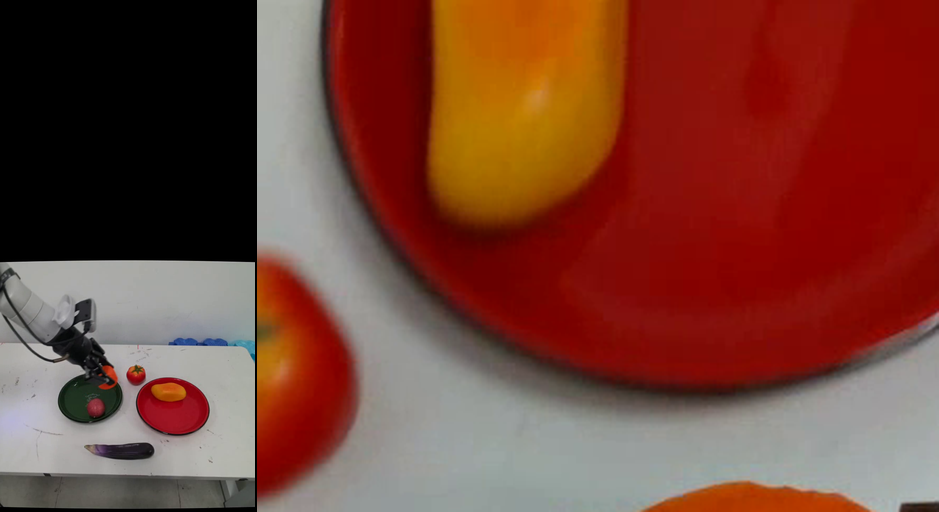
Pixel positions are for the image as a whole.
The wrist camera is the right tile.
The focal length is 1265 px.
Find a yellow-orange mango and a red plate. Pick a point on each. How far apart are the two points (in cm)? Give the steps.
Yellow-orange mango: at (522, 55), depth ≈ 37.5 cm
Red plate: at (822, 200), depth ≈ 39.7 cm
Difference in the image plane ≈ 10.1 cm
Depth difference = 39.7 - 37.5 = 2.2 cm
Distance = √(difference in the image plane² + depth difference²) = √(10.1² + 2.2²) = 10.3 cm
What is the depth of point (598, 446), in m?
0.393
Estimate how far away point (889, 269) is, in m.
0.382
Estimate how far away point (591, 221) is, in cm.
40.6
